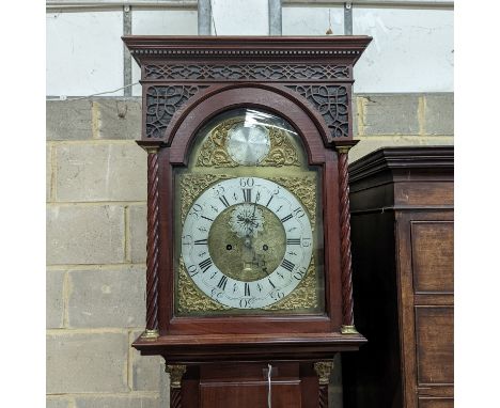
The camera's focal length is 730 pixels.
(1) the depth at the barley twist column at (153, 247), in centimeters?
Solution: It's 157.7cm away.
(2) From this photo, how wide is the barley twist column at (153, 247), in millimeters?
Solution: My estimate is 23mm.
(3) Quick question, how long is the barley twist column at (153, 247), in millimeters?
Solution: Roughly 410mm at its longest.
